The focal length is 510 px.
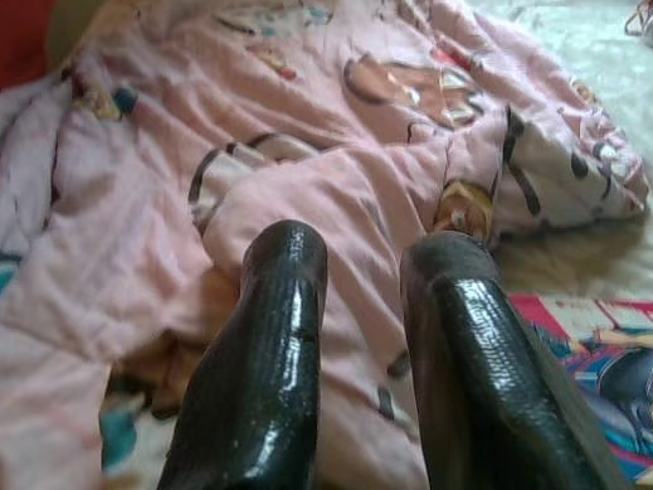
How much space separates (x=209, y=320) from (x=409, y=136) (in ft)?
1.128

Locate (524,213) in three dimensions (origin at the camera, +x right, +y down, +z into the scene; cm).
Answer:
(16.6, -2.6, 42.8)

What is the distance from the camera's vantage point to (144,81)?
619mm

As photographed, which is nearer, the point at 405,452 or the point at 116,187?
the point at 405,452

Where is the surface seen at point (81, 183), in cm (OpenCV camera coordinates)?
(-20.5, -5.1, 42.7)

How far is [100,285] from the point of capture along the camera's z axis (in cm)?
35.9

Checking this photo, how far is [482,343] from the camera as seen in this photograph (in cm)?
6.4

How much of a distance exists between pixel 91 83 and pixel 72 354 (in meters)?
0.390

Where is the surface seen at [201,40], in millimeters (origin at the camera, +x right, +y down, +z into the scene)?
(-178, -292, 724)

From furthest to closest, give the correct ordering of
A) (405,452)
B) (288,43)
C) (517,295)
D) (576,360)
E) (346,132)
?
(288,43), (346,132), (517,295), (576,360), (405,452)

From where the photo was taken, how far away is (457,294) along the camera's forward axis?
0.234 ft

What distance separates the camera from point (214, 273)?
0.306 m

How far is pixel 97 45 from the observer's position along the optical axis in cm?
67.7

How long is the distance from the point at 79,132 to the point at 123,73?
16.7 cm

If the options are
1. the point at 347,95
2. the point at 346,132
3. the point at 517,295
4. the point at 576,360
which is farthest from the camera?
the point at 347,95

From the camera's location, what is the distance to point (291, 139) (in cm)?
53.7

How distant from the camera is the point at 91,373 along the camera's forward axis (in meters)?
0.315

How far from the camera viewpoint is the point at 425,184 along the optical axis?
1.258 feet

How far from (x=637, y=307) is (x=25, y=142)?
537 millimetres

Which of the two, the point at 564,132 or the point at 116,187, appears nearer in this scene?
the point at 116,187

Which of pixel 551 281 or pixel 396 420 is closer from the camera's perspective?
pixel 396 420

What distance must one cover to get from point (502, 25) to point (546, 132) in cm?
48.1

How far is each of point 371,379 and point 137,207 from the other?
262 millimetres
